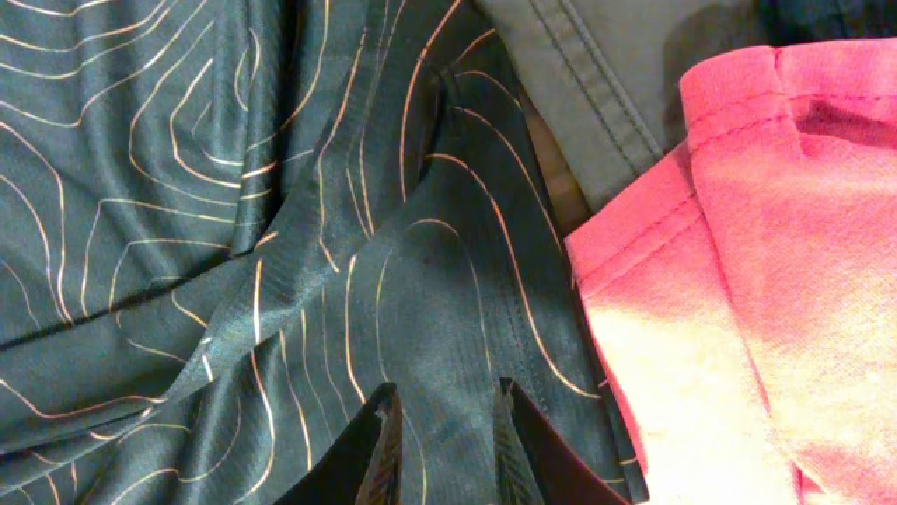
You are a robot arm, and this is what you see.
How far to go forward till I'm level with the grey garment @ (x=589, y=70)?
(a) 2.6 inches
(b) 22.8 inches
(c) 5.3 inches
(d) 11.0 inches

a

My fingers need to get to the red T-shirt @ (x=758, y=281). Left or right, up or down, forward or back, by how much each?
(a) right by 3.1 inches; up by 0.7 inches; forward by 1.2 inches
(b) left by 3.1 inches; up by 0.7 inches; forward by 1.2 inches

a

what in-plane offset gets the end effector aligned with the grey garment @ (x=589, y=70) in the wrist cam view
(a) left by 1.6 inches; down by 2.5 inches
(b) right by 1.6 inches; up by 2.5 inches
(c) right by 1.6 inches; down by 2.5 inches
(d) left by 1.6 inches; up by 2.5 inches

b

